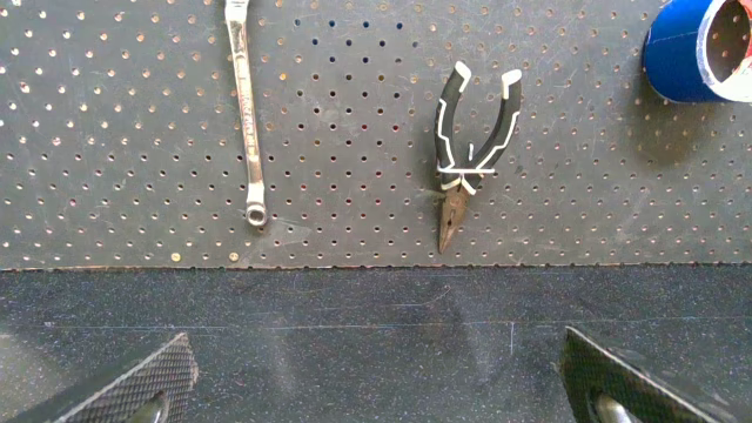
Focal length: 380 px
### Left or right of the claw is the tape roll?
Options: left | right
right

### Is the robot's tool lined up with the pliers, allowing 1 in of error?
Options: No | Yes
No

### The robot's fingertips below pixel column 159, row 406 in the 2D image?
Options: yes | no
no

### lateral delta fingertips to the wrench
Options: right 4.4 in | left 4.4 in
left 4.4 in

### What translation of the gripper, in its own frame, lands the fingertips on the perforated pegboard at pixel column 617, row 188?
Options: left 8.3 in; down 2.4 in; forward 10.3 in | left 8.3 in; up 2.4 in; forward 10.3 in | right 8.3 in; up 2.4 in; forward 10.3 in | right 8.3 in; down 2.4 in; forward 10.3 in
right 8.3 in; down 2.4 in; forward 10.3 in

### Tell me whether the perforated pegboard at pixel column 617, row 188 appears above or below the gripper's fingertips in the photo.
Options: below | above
above

